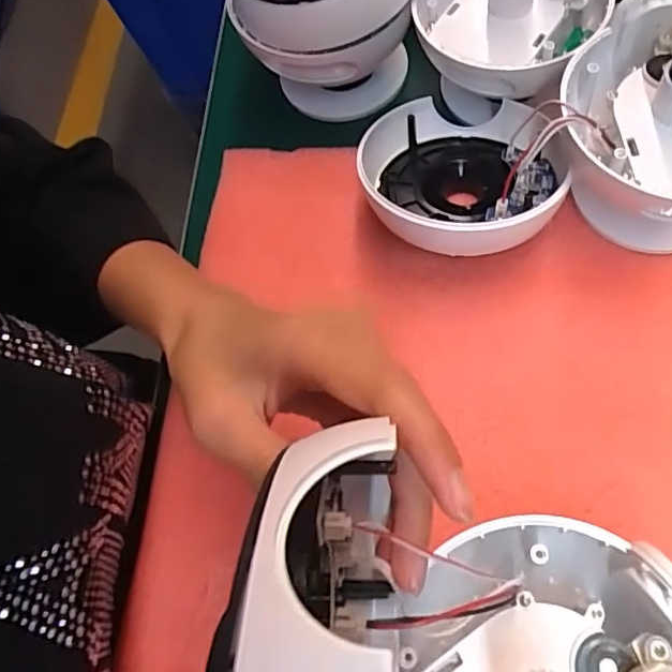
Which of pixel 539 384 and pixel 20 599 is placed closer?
pixel 20 599

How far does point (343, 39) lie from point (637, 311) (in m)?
0.23

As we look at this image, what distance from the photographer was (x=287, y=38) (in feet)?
1.09

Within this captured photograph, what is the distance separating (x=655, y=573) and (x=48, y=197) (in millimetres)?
298

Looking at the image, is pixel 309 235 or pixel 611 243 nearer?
pixel 611 243

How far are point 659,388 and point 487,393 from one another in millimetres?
90

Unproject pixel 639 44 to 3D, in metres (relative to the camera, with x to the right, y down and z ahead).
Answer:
(0.161, -0.154, 0.283)

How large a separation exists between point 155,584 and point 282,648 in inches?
8.60

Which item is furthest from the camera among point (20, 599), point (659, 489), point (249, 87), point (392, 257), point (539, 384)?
point (249, 87)

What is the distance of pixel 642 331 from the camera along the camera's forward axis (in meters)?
0.31

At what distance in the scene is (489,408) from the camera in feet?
1.04

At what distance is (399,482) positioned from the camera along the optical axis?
0.628 feet

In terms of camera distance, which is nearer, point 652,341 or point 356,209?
point 652,341

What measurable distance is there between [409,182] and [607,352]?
149 mm

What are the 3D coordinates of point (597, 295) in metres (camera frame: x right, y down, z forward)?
(0.148, -0.023, 0.321)

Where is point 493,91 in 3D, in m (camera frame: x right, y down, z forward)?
(0.093, -0.144, 0.328)

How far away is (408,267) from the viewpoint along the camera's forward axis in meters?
0.35

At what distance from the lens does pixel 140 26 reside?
2.987 ft

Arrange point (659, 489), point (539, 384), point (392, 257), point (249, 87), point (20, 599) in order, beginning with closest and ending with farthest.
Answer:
point (20, 599) < point (659, 489) < point (539, 384) < point (392, 257) < point (249, 87)

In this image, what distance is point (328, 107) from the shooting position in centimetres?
41.2

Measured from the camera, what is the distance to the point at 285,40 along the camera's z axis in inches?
13.13

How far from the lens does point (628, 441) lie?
294mm

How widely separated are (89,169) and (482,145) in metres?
0.23
